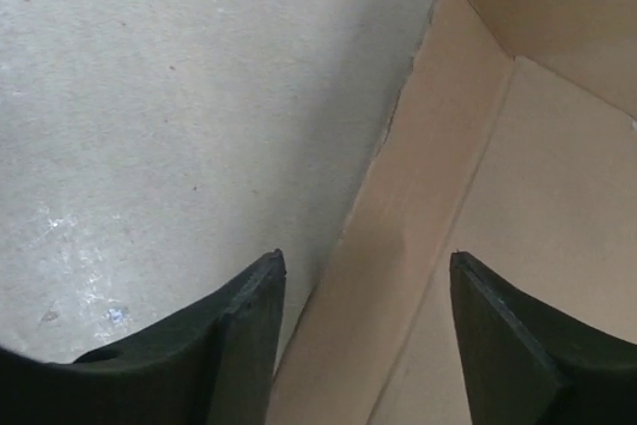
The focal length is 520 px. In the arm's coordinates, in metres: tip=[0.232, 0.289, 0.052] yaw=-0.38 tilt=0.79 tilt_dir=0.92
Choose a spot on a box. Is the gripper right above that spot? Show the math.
Box: pixel (628, 147)
Where the gripper would land: (358, 240)
Error right in the picture ≈ 0.116 m
Error up in the picture ≈ 0.027 m
Picture right, in the arm's axes = (cos(yaw), sin(yaw)) = (cos(-0.38), sin(-0.38)) = (0.929, -0.371)
Picture up, in the arm's axes = (-sin(yaw), cos(yaw)) = (0.371, 0.929)
Move = error right × picture right + error up × picture up = 0.116 × (0.929, -0.371) + 0.027 × (0.371, 0.929) = (0.118, -0.018) m
Target = tip + move = (0.232, 0.289) + (0.118, -0.018) = (0.350, 0.271) m
Distance to move = √(0.118² + (-0.018)²) = 0.119 m
Lined up (within 0.02 m)? 0.119 ≥ 0.02, so no
